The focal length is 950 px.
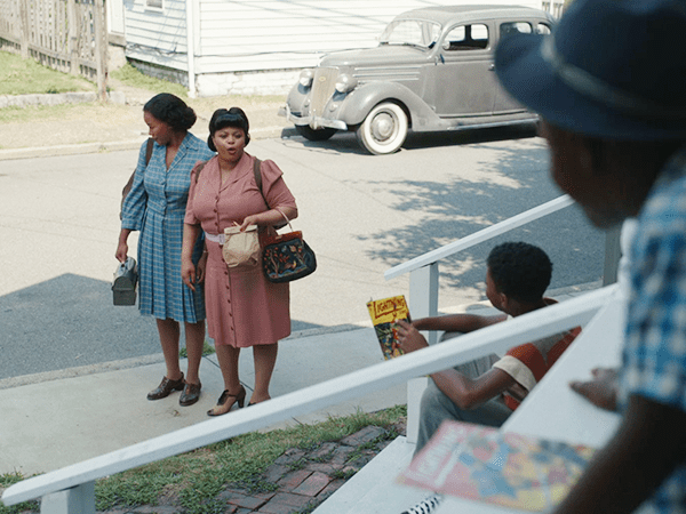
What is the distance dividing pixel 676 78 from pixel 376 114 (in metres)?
13.2

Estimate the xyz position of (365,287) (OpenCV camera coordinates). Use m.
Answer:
(0.20, 0.27, 8.39)

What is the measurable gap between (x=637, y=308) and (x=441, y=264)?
8.10 meters

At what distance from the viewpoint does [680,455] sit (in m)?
1.10

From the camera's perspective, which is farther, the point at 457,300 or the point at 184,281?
the point at 457,300

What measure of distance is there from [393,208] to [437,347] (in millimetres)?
9375

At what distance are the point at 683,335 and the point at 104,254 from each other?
869 cm

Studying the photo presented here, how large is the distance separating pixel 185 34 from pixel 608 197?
57.7 feet

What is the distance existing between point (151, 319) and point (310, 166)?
20.0 feet

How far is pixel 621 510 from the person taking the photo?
1.15 metres

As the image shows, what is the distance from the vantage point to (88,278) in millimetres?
8645

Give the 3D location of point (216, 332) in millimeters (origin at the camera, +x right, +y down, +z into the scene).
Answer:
(-754, 454, 5697)

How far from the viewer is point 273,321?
18.8 ft

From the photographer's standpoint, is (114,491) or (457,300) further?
(457,300)

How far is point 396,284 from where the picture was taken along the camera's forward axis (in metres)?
8.51

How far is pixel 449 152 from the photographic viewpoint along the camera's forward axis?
581 inches

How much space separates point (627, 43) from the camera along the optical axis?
116 cm

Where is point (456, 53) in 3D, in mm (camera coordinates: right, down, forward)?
(1775, -3185, 14753)

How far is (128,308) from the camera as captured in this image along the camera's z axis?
26.2ft

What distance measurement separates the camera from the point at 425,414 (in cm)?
348

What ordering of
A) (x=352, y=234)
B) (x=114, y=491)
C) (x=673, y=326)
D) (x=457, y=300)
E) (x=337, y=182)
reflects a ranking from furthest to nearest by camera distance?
(x=337, y=182) > (x=352, y=234) > (x=457, y=300) > (x=114, y=491) > (x=673, y=326)

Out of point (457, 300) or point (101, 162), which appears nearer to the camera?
point (457, 300)

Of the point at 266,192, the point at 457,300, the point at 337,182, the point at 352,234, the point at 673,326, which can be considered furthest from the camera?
the point at 337,182
